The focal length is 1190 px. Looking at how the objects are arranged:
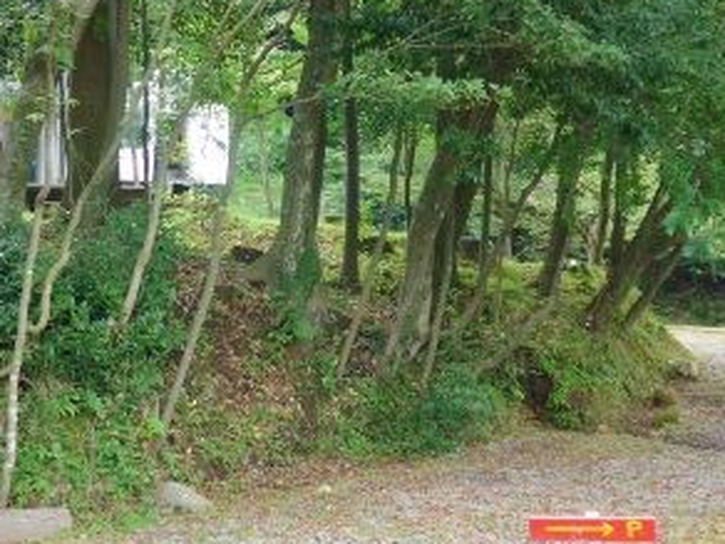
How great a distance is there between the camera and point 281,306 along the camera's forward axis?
34.0 ft

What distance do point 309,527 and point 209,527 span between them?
0.64 meters

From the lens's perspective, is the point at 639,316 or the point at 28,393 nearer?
the point at 28,393

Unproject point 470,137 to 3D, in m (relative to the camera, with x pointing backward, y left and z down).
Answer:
(-9.68, -0.88, -1.10)

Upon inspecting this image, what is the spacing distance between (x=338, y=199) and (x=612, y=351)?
8110 millimetres

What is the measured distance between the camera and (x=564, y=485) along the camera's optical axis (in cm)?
924

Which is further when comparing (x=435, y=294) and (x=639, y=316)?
(x=639, y=316)

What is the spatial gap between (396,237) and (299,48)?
17.3 feet

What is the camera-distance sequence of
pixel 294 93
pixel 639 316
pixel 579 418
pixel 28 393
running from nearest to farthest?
pixel 28 393, pixel 294 93, pixel 579 418, pixel 639 316

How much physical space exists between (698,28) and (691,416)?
613 cm

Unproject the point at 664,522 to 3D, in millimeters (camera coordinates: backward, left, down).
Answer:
(-8074, -1985, 1641)

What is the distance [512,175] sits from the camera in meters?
12.6

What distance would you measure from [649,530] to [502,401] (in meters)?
6.52

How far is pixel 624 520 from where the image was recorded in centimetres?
516

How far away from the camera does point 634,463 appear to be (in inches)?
403

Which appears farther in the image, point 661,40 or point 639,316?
point 639,316

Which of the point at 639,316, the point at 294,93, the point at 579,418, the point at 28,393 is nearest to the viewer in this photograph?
the point at 28,393

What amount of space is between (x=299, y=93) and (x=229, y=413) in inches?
104

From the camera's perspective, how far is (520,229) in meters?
18.5

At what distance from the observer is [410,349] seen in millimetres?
11091

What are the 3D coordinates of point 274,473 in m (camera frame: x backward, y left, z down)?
(-9.37, 0.69, 1.55)

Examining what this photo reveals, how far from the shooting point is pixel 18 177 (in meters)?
8.85

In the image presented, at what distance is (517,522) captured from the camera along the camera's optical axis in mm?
7955
